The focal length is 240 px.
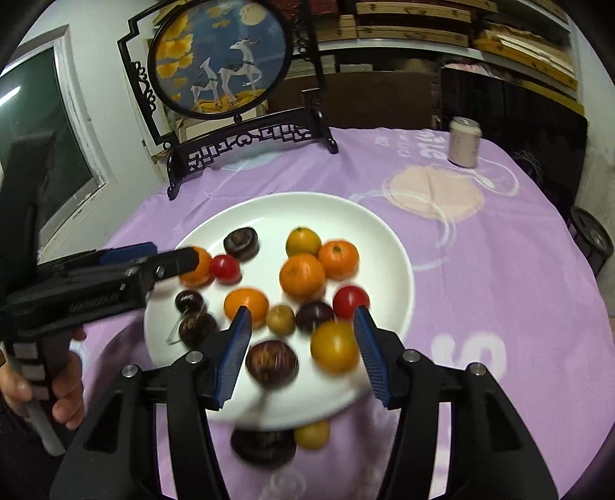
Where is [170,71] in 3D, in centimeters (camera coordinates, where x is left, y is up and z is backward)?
(27.5, 36.9, -32.0)

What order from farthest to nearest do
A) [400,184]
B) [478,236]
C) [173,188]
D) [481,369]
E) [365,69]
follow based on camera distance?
[365,69] → [173,188] → [400,184] → [478,236] → [481,369]

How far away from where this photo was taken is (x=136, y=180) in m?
1.088

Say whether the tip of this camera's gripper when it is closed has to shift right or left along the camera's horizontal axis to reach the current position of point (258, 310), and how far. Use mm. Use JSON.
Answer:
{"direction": "left", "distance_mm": 38}

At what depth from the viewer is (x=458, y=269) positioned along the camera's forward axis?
0.678 ft

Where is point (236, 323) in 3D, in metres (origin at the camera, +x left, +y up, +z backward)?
(0.031, -0.033, -0.102)

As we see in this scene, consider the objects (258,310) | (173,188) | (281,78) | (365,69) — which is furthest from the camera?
(365,69)

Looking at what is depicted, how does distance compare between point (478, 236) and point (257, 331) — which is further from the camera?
point (478, 236)

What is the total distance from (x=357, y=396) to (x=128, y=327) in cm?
25.8

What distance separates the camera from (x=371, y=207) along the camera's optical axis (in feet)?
0.994

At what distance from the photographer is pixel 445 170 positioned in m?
0.348

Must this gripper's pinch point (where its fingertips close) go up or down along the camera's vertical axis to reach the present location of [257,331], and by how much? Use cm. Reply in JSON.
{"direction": "down", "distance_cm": 3.3}

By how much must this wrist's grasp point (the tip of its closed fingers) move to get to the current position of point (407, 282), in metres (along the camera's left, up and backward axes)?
(-0.081, 0.012, -0.047)

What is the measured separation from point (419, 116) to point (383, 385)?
3.821 feet

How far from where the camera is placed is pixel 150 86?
33.3cm

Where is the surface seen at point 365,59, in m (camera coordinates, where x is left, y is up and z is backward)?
(-0.294, 0.931, -0.833)

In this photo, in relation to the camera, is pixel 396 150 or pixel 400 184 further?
pixel 396 150

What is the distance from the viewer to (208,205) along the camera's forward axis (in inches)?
15.35

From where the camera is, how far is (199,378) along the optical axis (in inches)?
2.64

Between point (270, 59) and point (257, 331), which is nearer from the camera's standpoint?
point (257, 331)

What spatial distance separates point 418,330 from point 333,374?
0.082m

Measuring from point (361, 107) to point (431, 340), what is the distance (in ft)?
3.563

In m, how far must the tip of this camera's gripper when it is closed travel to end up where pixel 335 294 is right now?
0.060

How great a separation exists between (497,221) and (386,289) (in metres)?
0.206

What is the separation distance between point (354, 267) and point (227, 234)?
0.536ft

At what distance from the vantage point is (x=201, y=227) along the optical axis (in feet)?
0.898

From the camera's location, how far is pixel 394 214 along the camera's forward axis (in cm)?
28.7
